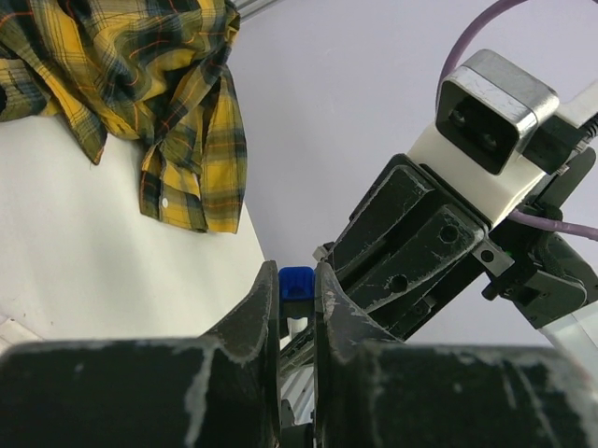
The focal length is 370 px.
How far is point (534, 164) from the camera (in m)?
0.166
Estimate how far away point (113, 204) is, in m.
0.379
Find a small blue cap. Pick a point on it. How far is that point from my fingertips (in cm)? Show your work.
Where the fingertips would meet: pixel (298, 270), depth ≈ 14.9 cm
Small blue cap: pixel (295, 280), depth ≈ 12.5 cm
Ahead = object depth - fingertip depth = 12.5 - 14.9 = -2.4 cm
Right of the fingertips ≈ -0.1 cm
Down from the fingertips ≈ 0.0 cm
Straight-line distance = sqrt(ahead^2 + right^2 + down^2) = sqrt((-2.4)^2 + (-0.1)^2 + 0.0^2) = 2.4 cm
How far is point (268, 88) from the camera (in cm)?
78.6
